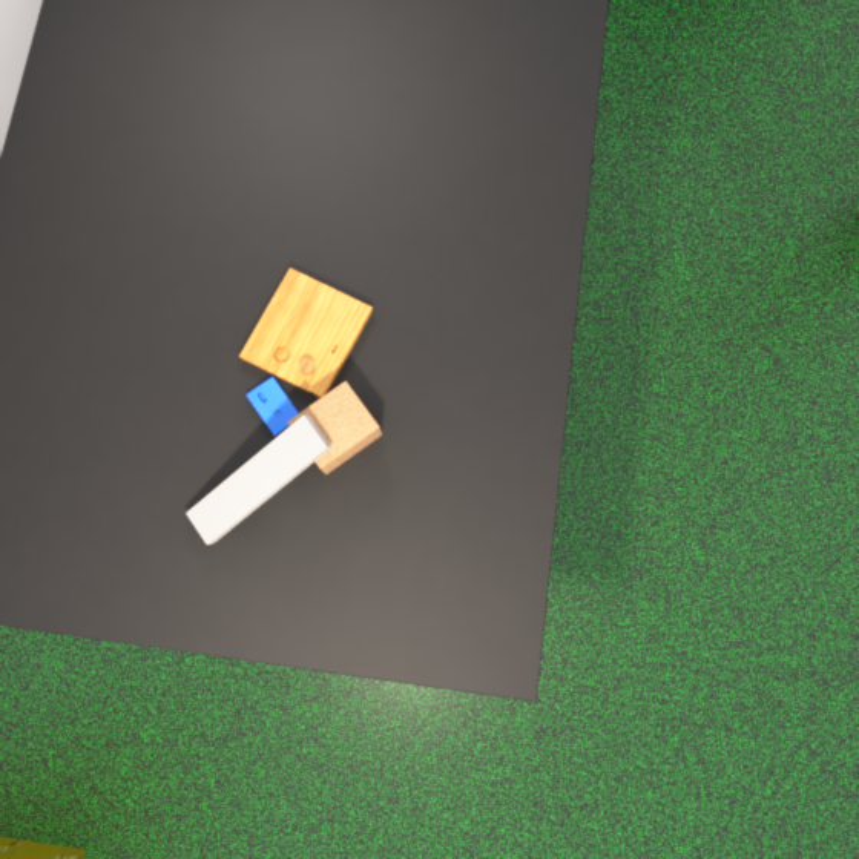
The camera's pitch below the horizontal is 79°.
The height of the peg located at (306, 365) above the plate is 0.9 centimetres.
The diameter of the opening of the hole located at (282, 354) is 2.5 centimetres.
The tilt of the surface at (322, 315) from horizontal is 0°.
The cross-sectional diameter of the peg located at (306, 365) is 2.3 centimetres.
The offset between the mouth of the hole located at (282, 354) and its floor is 0.8 centimetres.
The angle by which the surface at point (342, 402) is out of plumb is 90°.
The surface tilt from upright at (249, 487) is 73°.
